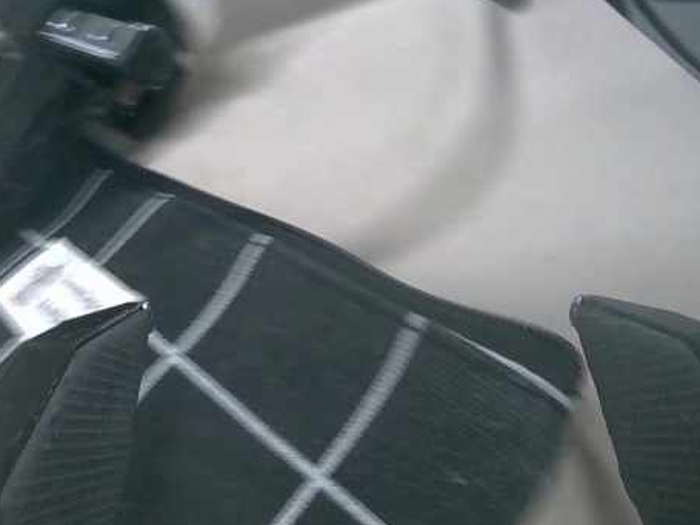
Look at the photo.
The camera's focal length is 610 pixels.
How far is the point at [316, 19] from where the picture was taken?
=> Its depth is about 23.2 cm.
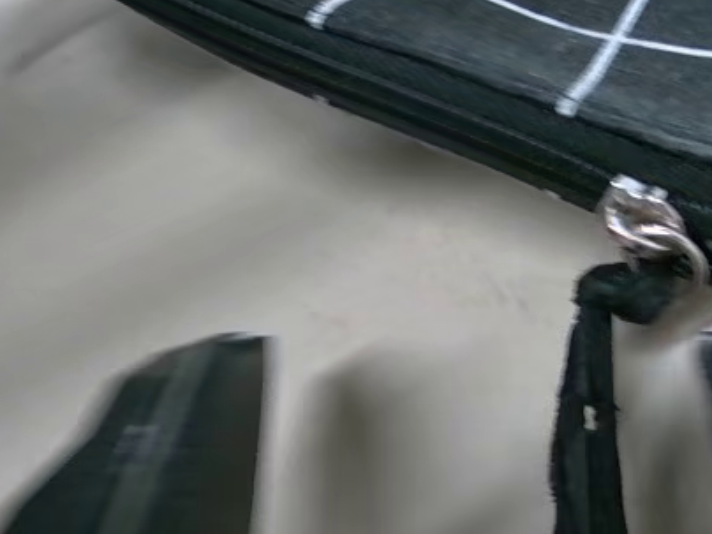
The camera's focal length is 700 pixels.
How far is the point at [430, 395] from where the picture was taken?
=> Its depth is about 11.3 cm.
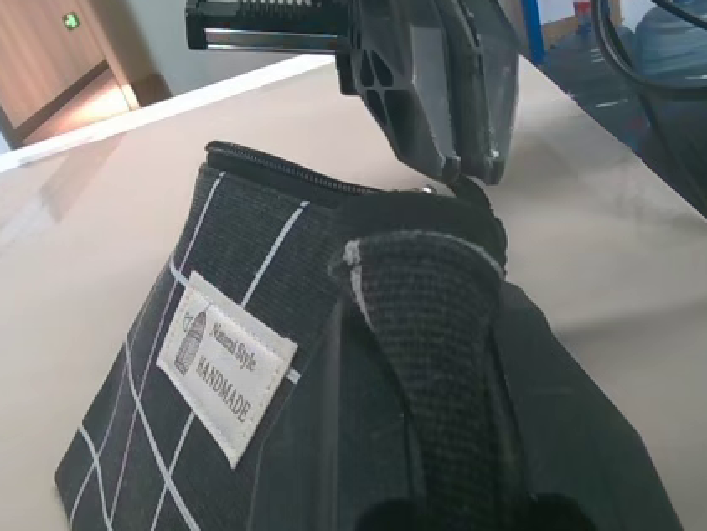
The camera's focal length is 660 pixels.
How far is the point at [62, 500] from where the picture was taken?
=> Its depth is about 22.7 cm.
